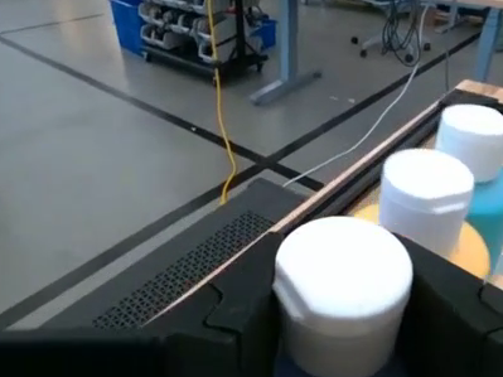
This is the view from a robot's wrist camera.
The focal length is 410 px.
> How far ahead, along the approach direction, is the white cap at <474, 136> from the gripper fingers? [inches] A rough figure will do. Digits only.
2
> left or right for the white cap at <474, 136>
right
